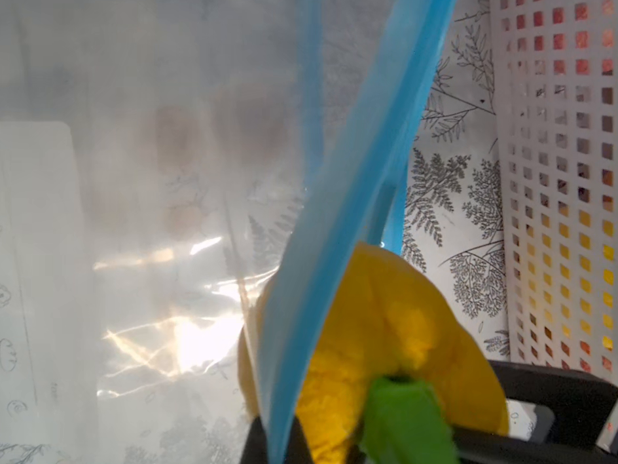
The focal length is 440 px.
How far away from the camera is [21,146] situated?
18.0 cm

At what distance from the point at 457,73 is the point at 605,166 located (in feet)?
0.318

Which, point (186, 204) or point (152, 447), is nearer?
point (186, 204)

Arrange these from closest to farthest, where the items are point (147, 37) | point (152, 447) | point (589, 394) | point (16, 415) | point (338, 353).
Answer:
point (338, 353), point (589, 394), point (147, 37), point (16, 415), point (152, 447)

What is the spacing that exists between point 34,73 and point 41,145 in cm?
2.9

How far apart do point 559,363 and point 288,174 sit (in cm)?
17.0

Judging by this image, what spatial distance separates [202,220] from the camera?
0.220 m

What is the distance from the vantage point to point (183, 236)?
21.8 centimetres

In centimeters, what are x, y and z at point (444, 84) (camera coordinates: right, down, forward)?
(7.6, -8.0, 25.3)

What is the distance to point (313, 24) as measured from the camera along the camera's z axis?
0.707 ft

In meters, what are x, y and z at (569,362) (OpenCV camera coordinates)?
(0.129, 0.060, 0.243)

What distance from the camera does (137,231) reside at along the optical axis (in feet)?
0.686

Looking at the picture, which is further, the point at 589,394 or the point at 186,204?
the point at 186,204

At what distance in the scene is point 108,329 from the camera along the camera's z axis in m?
0.216

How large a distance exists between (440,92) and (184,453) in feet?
0.779

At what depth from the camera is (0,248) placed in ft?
0.615

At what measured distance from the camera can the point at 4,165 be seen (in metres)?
0.179
